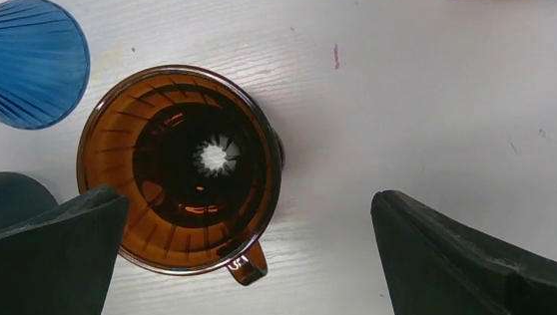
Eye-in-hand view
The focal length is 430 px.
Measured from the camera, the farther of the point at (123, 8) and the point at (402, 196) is the point at (123, 8).
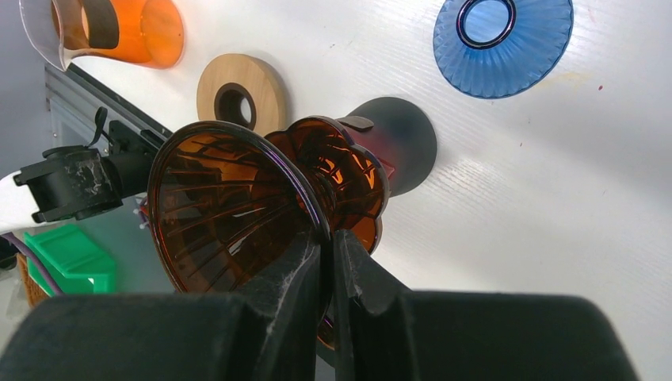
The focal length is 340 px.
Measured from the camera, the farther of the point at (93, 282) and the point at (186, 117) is the point at (93, 282).
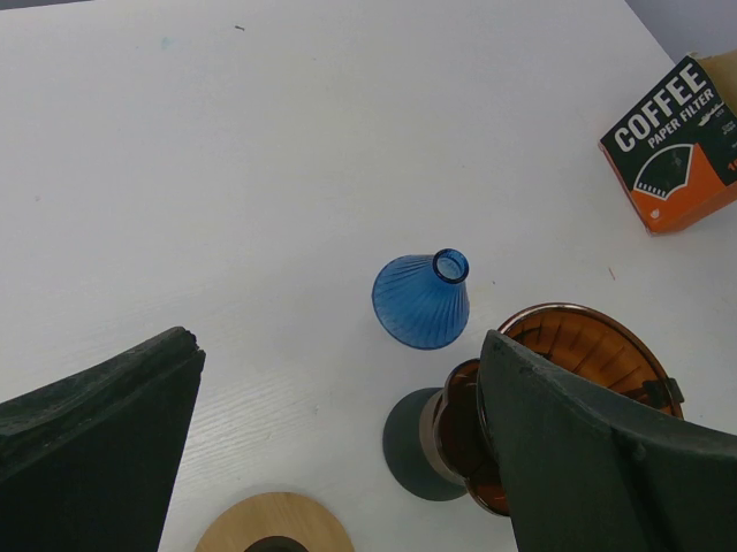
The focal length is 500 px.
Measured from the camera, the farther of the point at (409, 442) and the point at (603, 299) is the point at (603, 299).
